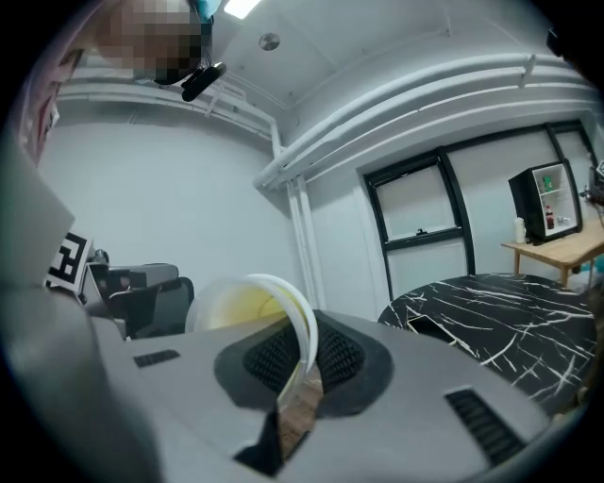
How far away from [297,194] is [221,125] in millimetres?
1446

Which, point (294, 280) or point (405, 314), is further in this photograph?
point (294, 280)

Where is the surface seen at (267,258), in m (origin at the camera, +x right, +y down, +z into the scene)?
(-0.461, 0.233, 1.678)

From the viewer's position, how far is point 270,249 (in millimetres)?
1734

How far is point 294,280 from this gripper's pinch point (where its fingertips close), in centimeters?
189.3

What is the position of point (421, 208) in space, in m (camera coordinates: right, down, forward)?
(1.234, -0.339, 1.260)

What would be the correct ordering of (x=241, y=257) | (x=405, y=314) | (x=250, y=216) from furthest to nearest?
(x=250, y=216) > (x=241, y=257) > (x=405, y=314)

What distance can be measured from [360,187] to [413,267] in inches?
41.56

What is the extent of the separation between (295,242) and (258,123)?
5.685 ft

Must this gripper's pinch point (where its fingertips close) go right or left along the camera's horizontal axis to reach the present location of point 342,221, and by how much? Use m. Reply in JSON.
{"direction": "right", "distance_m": 0.412}

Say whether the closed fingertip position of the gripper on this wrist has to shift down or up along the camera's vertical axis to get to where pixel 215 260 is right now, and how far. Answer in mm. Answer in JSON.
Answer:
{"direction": "down", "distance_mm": 151}

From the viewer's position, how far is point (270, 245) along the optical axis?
174.4cm

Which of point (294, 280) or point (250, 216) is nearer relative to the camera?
point (250, 216)

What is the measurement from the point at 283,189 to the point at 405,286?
2.10m

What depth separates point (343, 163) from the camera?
1.47 meters

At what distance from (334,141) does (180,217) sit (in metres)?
1.58

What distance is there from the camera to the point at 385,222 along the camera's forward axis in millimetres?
1533

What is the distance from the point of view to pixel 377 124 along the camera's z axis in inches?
37.02

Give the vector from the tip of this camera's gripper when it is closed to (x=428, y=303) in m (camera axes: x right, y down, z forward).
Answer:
(0.529, 0.217, 0.357)

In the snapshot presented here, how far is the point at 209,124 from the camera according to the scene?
1.32 metres

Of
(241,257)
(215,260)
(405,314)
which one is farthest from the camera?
(241,257)

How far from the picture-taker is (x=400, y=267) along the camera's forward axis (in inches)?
56.18

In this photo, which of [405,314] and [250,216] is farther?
[250,216]

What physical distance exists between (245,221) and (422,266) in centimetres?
202.8

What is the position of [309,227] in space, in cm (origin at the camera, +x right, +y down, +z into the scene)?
(3.8, -13.5, 160.5)

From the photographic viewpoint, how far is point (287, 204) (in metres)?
2.11

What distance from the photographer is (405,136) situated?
1.01 meters
